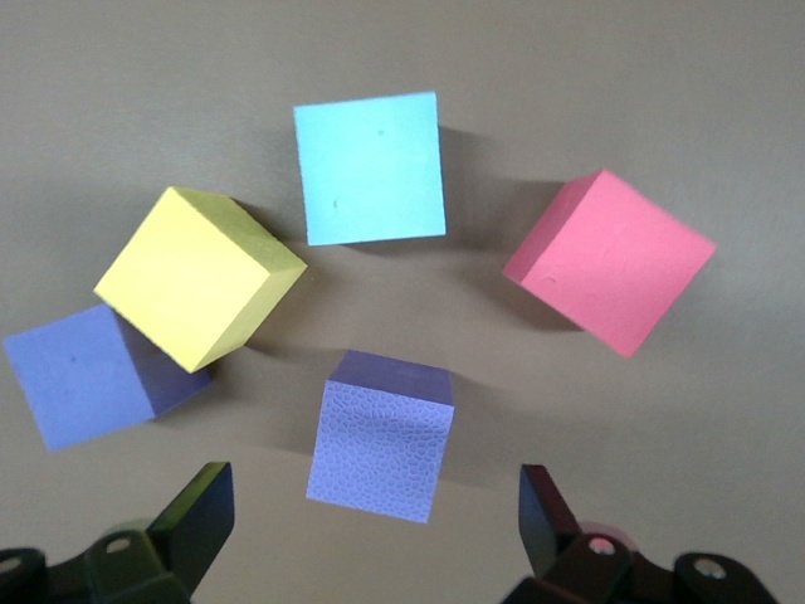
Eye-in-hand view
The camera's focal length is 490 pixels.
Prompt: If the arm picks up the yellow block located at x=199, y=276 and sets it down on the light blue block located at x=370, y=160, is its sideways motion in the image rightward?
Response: Yes.

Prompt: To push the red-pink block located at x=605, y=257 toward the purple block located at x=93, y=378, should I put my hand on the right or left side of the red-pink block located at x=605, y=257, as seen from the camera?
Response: Right.

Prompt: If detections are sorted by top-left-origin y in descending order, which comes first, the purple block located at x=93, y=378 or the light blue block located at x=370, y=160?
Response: The purple block.

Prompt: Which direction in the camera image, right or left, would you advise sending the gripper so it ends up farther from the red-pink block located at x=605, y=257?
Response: Left.

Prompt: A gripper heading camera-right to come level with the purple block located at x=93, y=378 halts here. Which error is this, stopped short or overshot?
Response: Overshot.

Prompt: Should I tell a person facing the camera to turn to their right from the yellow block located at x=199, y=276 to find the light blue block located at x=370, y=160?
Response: No.

